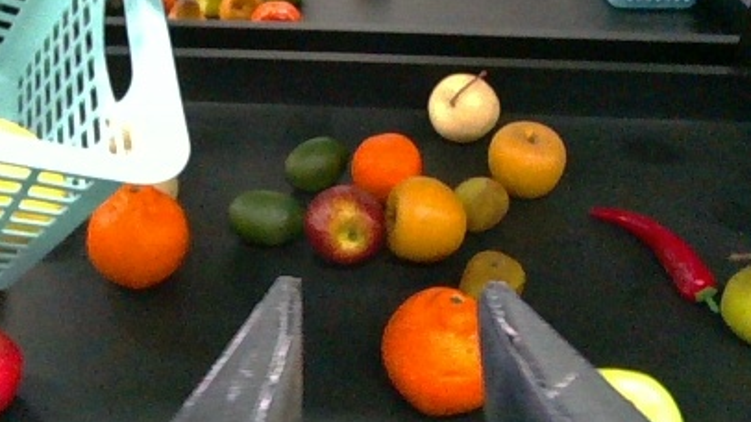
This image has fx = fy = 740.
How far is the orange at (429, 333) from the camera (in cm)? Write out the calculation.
Actual span ≈ 9.8 cm
Edges: (425, 289), (437, 417)
Span in the image = √((437 - 425)² + (417 - 289)²) = 129 px
Depth = focal length · actual span / span in the image = 740 · 9.8 / 129 = 56.2 cm
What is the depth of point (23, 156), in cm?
34.0
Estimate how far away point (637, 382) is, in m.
0.547
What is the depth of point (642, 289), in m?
0.721
